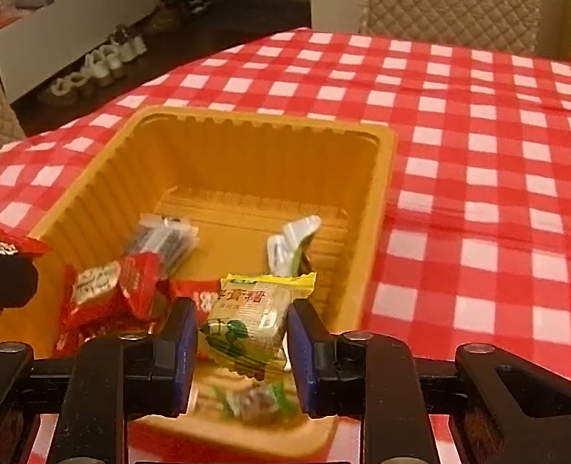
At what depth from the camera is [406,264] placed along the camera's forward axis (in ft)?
1.308

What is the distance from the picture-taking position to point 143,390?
0.306 ft

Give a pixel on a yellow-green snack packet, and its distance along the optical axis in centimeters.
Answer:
[248, 323], 14.7 centimeters

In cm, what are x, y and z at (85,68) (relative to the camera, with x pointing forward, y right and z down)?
(241.8, -94.5, -76.8)

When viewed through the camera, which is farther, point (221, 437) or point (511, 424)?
point (221, 437)

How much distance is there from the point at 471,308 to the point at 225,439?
0.203 meters

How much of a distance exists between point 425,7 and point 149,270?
3.614 ft

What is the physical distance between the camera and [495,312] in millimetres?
359

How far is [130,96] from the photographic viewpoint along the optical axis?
0.629 m

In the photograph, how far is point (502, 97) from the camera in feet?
1.892

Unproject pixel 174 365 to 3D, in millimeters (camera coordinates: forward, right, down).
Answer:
(99, -20, 25)

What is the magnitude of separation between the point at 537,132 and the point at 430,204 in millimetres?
178

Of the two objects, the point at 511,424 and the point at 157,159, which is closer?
the point at 511,424

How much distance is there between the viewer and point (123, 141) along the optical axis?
423mm

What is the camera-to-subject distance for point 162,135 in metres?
0.457

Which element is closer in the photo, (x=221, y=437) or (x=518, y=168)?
(x=221, y=437)

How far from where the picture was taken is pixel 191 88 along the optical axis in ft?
2.062

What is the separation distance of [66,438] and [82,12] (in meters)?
2.682

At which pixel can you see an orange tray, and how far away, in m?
[362,142], 0.417 m
